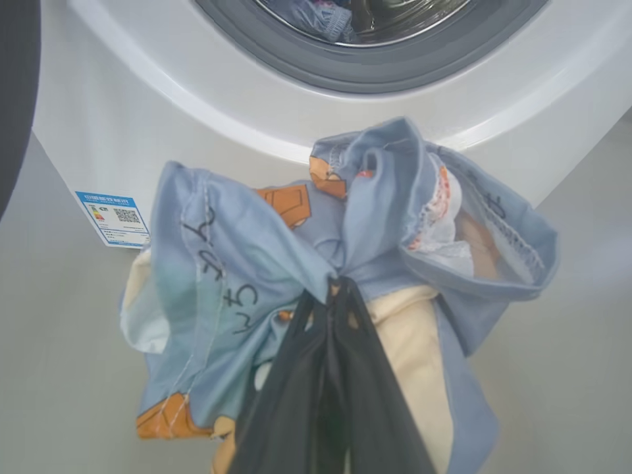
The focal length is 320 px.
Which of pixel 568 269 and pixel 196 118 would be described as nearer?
pixel 196 118

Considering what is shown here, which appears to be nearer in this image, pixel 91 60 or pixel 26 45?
pixel 26 45

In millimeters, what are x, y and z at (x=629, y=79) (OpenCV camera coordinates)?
(290, -147, 262)

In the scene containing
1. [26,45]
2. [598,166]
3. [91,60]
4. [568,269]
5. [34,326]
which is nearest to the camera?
[26,45]

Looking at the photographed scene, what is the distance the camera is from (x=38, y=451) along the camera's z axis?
1.180 ft

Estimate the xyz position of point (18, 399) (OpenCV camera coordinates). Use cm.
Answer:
(-35.0, 19.1, 38.5)

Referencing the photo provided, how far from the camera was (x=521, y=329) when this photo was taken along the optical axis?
0.519m

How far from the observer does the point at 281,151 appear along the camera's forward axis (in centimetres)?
34.7

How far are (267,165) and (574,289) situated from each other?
24.76 inches

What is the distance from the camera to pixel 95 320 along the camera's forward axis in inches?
17.63

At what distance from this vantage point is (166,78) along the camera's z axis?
29.0 cm

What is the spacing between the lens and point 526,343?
0.503 m

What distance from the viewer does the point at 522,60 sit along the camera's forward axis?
273 mm

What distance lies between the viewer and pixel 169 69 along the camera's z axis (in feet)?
0.941

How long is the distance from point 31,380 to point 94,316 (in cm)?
9.6

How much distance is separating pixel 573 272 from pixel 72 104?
2.729ft

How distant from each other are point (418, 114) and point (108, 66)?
0.283 m

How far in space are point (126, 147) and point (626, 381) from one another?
79.4 centimetres

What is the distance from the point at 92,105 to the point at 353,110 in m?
0.243

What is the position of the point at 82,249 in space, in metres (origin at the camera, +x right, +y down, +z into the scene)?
(-0.344, 0.018, 0.492)

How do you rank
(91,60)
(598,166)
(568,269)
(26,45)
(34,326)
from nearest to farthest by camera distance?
(26,45) < (91,60) < (34,326) < (568,269) < (598,166)

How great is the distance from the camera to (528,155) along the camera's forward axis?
0.336m
